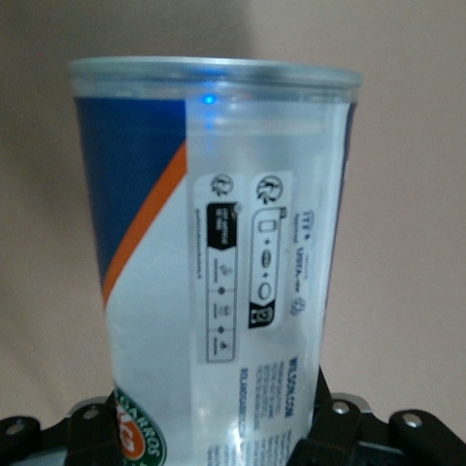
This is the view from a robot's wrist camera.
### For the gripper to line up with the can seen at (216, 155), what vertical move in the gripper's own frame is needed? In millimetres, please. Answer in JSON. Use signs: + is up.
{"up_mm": 86}

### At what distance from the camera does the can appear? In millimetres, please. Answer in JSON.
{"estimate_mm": 83}

